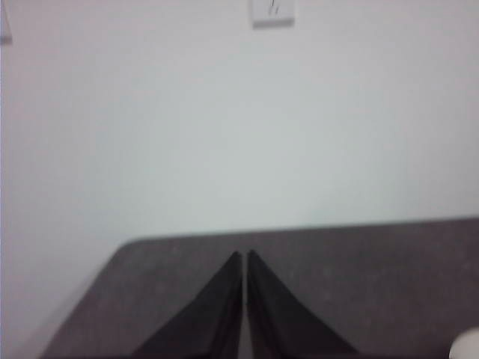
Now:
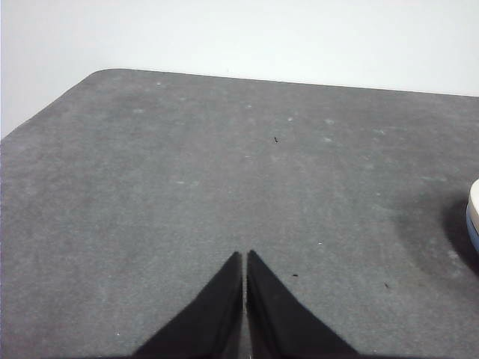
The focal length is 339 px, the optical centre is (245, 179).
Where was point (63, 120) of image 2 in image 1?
[99, 311]
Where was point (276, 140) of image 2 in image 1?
hidden
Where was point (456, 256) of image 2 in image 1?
out of view
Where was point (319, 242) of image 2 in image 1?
out of view
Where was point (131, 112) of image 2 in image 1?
[154, 290]
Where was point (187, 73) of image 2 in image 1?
[198, 233]
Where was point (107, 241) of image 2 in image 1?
out of view
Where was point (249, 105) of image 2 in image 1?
hidden
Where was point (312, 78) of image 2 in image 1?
[305, 221]
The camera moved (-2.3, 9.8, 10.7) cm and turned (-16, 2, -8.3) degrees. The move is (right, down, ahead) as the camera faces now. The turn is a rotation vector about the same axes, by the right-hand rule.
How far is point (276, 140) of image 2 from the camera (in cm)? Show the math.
In image 1: hidden, so can't triangulate
Estimated depth ≈ 47.1 cm
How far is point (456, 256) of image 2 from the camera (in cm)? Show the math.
In image 1: out of view, so can't triangulate
Estimated depth ≈ 30.4 cm
